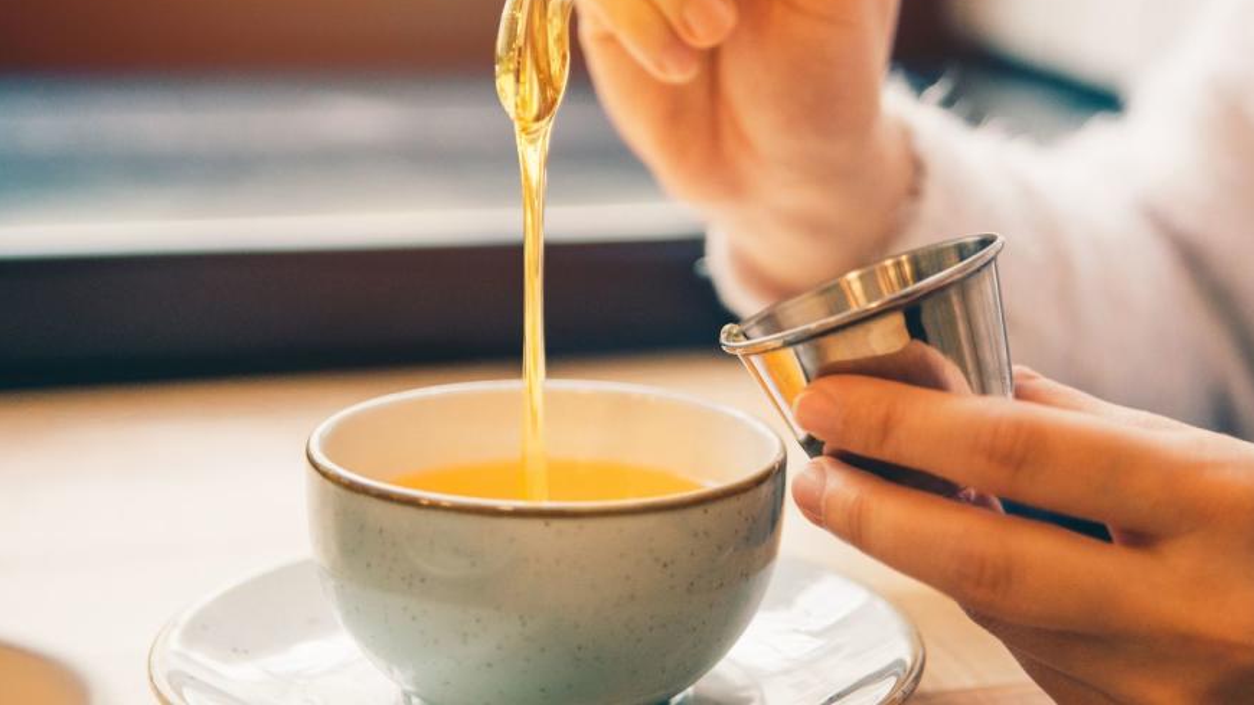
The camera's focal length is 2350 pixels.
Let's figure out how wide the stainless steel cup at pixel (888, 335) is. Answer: 5.4 cm.
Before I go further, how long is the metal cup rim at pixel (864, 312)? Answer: 6.1 cm.
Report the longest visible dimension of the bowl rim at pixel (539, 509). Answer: 9.9 cm.
